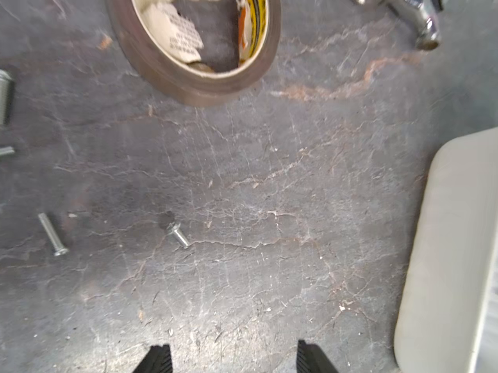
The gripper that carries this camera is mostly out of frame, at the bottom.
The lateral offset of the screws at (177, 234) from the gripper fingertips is 3 centimetres to the left.
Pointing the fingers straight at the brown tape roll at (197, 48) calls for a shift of 2 centimetres to the left and 10 centimetres up.
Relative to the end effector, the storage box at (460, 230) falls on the right.
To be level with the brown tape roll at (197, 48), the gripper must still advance 12 centimetres.
